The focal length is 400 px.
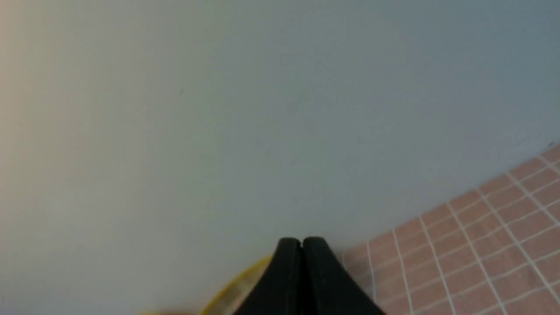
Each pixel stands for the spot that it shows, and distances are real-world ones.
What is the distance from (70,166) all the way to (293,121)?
0.399 metres

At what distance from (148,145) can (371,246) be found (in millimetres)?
402

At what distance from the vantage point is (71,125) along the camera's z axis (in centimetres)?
65.4

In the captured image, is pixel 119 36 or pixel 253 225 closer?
pixel 119 36

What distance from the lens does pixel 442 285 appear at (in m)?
0.482

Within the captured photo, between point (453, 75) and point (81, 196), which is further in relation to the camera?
point (81, 196)

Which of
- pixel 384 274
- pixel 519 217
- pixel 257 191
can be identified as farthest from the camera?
pixel 257 191

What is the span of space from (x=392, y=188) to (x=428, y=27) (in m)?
0.247

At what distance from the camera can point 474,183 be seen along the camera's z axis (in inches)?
24.40

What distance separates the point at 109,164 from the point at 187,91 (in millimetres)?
200

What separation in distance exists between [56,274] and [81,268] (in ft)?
0.211

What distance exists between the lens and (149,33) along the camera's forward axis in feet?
1.897

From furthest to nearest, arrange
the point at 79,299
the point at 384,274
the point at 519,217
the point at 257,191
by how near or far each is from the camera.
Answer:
the point at 79,299, the point at 257,191, the point at 384,274, the point at 519,217

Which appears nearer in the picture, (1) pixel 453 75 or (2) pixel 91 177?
(1) pixel 453 75

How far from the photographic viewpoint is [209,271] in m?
0.765

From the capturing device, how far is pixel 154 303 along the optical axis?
2.691 feet

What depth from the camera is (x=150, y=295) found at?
810mm

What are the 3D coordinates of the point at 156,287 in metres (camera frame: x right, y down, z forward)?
(-0.264, 0.247, 0.799)

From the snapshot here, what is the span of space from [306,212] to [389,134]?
0.633 ft

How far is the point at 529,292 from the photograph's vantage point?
40.1cm

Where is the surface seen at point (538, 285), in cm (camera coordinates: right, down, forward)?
(25.2, 12.2, 40.1)

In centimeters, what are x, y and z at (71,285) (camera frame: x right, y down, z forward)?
(-44.4, 24.7, 81.7)

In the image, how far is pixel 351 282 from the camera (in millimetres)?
89
